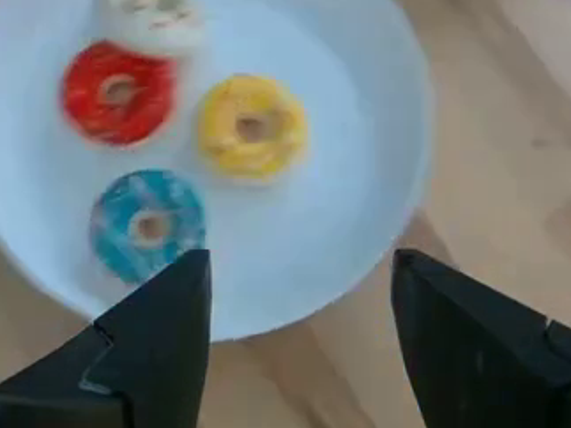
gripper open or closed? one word Open
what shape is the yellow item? Ring, like a donut
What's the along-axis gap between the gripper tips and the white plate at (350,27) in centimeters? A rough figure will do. approximately 18cm
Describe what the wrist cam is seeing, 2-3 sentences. A white plate sits on a light wooden surface, holding red, yellow and blue donut-like items plus a whitish one cut off at the top edge. Two dark gripper fingers reach in from the bottom of the frame. The image is somewhat blurry.
